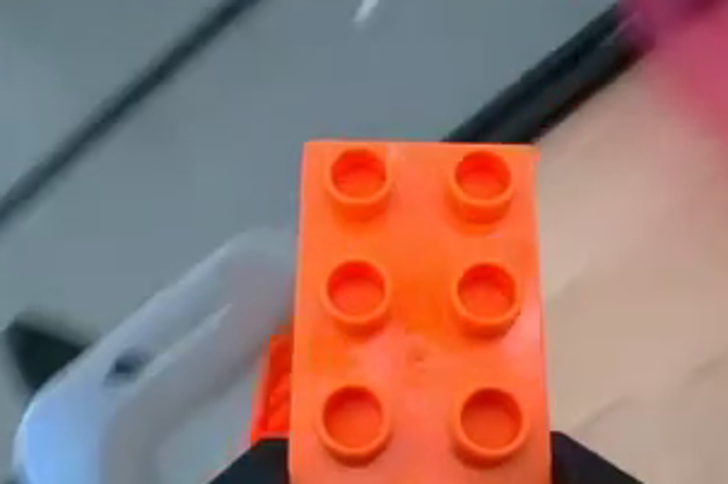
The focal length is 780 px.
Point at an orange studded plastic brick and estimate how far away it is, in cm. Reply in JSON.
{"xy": [420, 434], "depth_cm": 9.7}
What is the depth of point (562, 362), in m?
0.318
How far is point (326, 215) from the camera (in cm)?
11.0
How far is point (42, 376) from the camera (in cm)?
38.8
